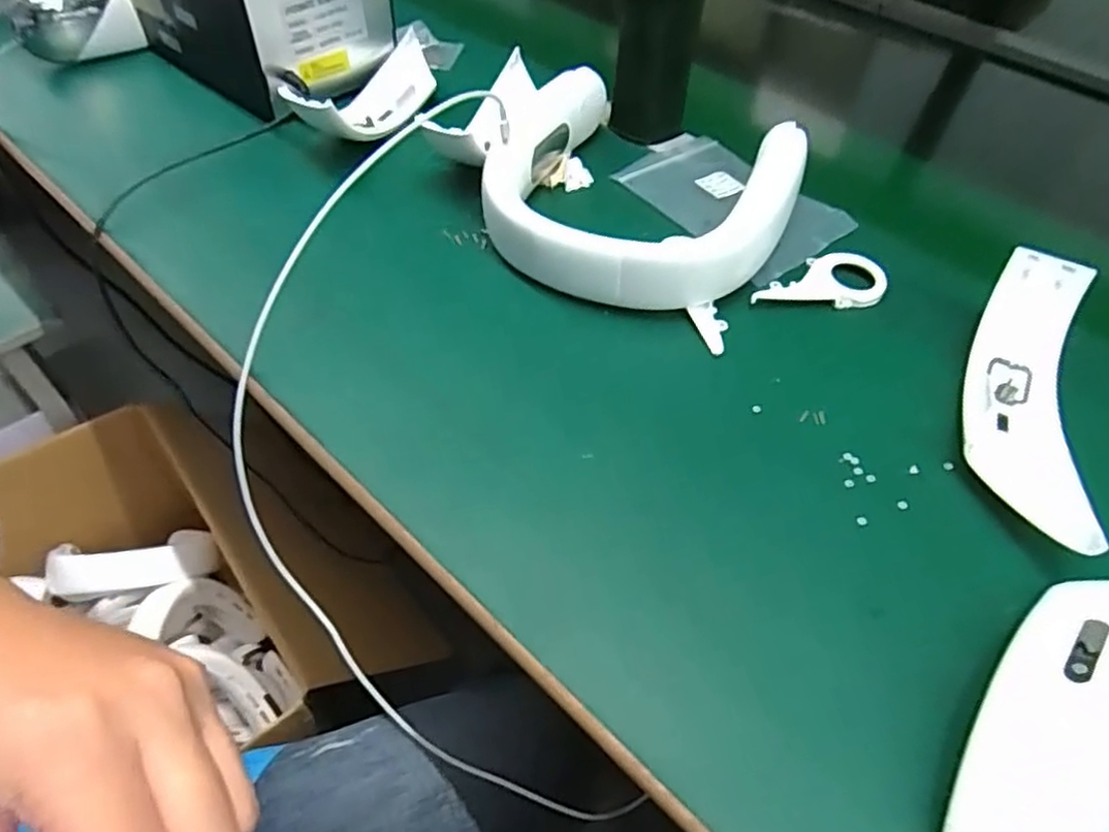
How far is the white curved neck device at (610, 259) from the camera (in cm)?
45.1
